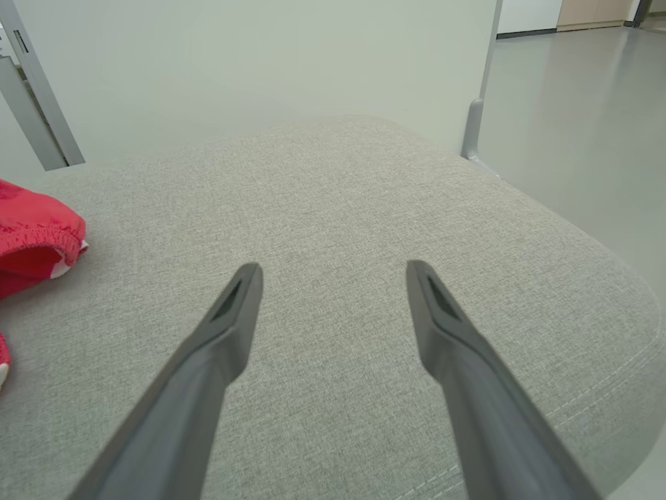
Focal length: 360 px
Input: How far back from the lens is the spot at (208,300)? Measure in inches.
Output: Roughly 10in from the viewpoint.
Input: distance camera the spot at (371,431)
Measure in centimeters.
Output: Roughly 19cm from the viewpoint.
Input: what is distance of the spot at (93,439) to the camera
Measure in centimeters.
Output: The depth is 18cm.
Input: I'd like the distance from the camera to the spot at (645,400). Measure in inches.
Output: 9in, roughly.
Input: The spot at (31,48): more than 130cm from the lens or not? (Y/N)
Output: N
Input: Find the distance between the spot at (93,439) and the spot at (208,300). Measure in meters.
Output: Around 0.10m.
